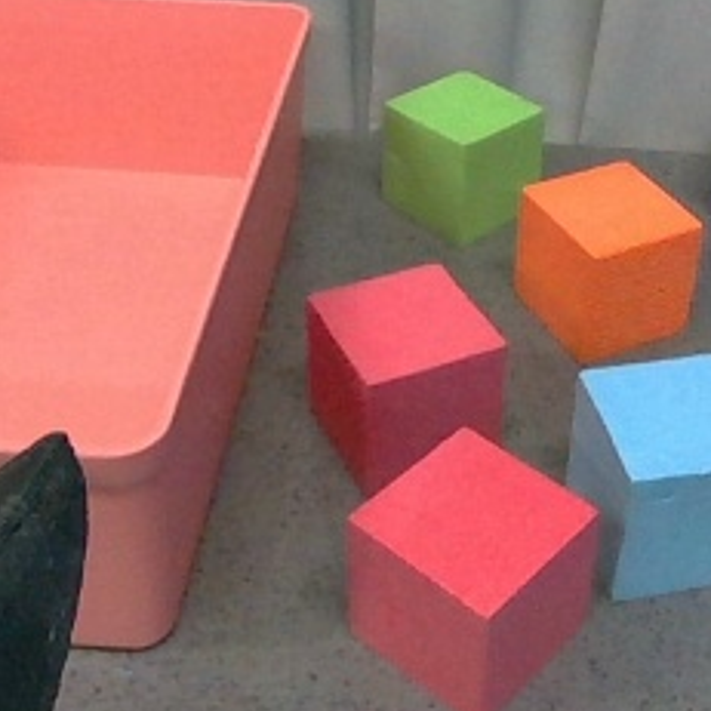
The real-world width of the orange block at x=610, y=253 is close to 9 cm.
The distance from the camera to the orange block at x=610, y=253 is 53 cm.
